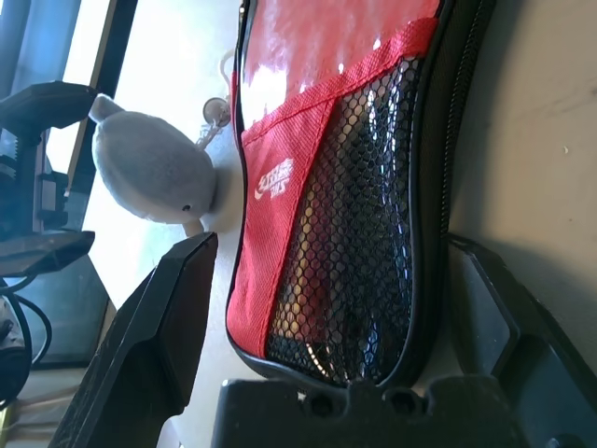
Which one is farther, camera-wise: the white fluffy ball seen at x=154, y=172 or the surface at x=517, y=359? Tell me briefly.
Looks like the white fluffy ball seen at x=154, y=172.
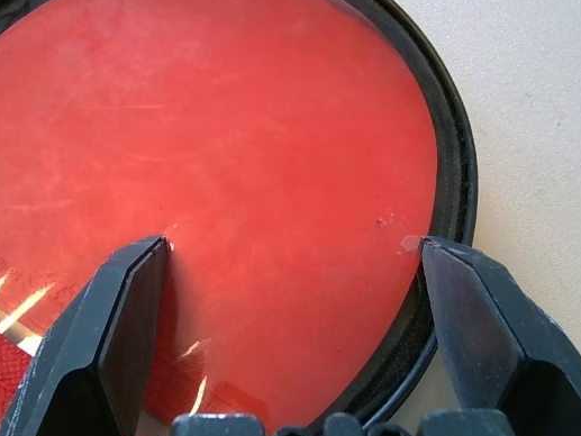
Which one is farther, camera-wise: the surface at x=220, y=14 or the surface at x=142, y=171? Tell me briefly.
Looks like the surface at x=220, y=14.
